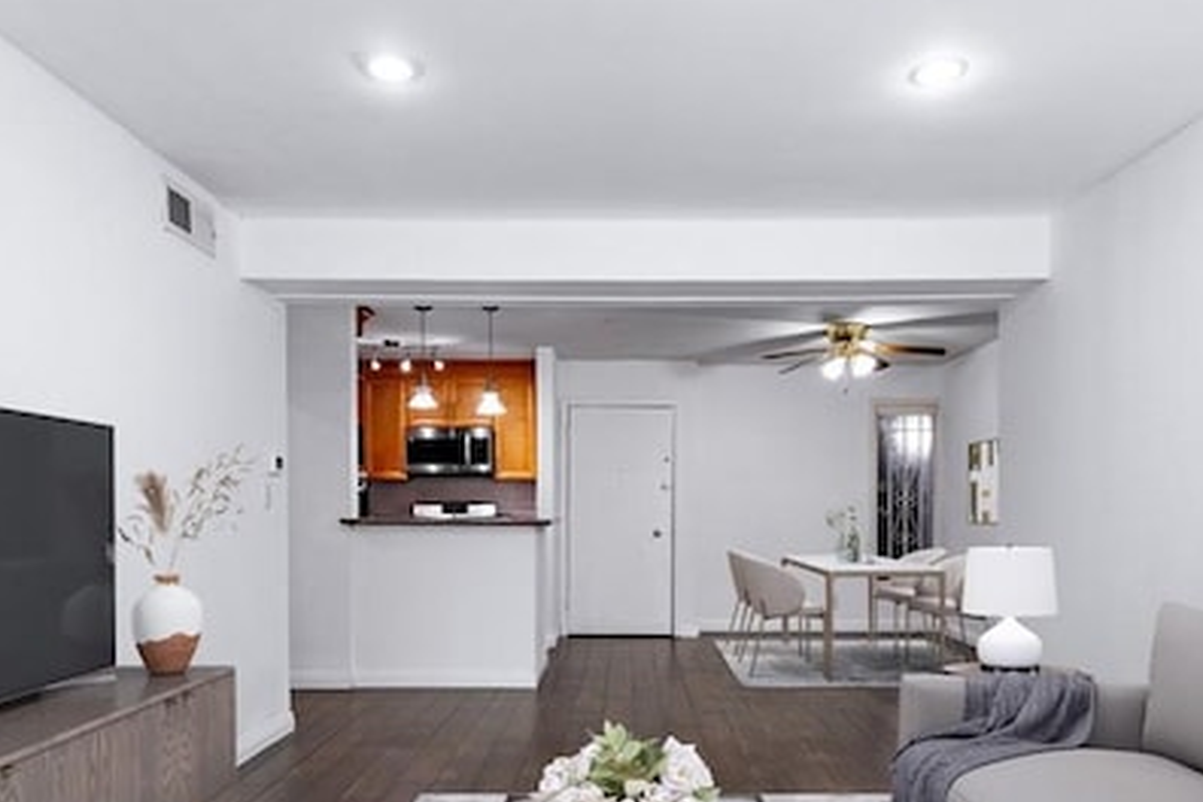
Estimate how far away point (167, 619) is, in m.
3.338
